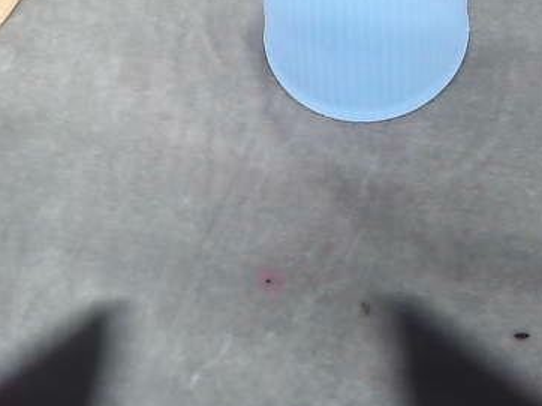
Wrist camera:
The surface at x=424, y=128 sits 10 in from the camera.
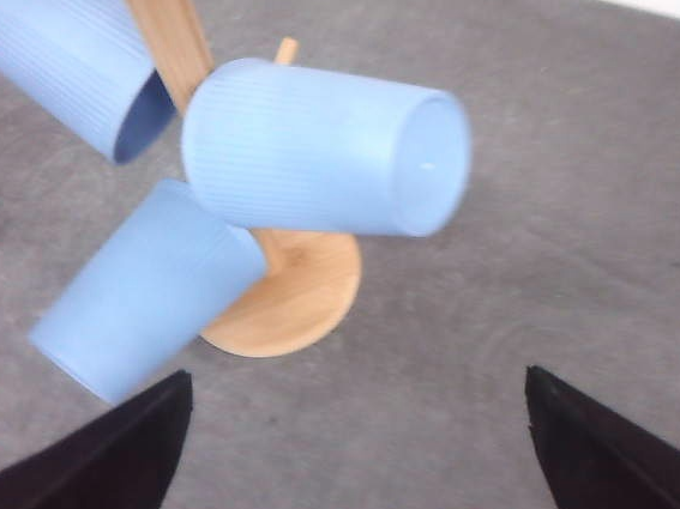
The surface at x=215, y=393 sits 16 in from the camera.
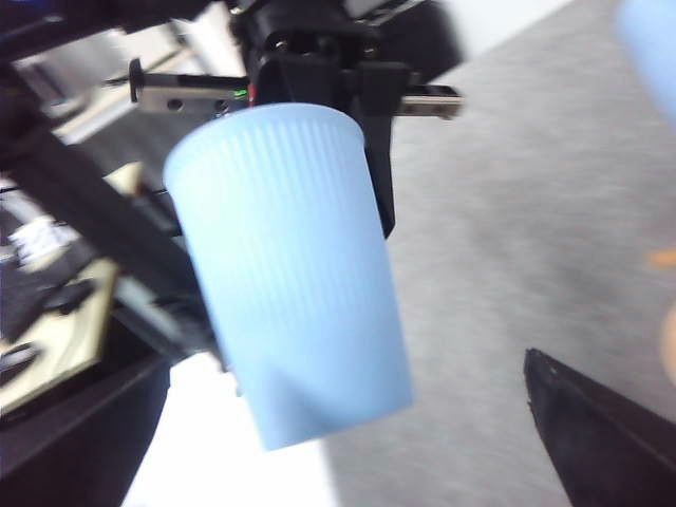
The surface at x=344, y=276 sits 6 in from the camera.
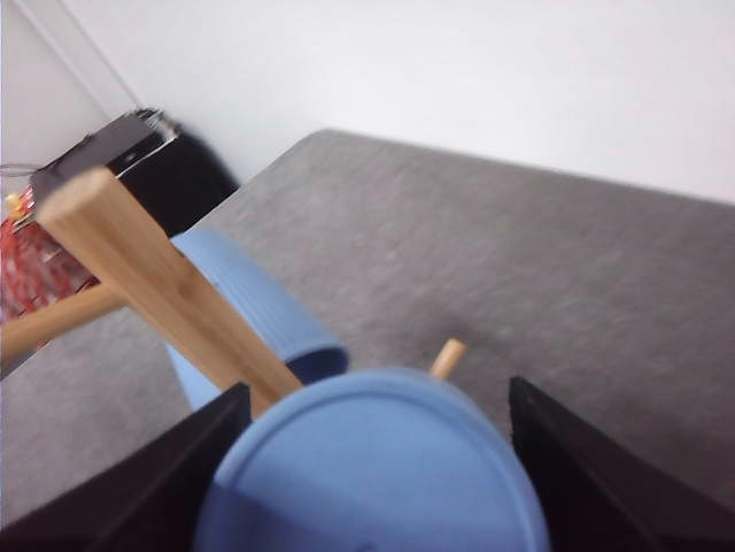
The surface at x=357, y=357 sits 21 in from the camera.
